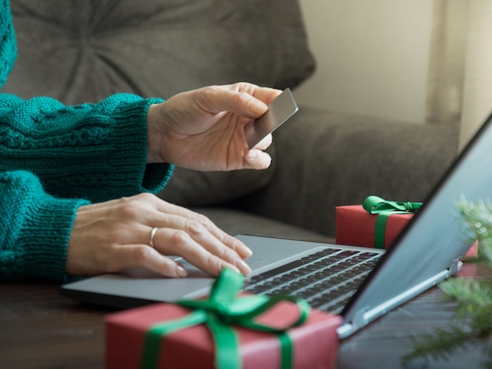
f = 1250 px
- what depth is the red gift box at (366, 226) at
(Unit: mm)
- ~1363 mm
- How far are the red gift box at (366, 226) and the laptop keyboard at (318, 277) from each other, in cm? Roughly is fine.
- ~19 cm
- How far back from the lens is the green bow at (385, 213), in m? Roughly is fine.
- ~1.35 m
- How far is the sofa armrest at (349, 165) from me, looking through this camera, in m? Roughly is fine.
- ~2.14 m
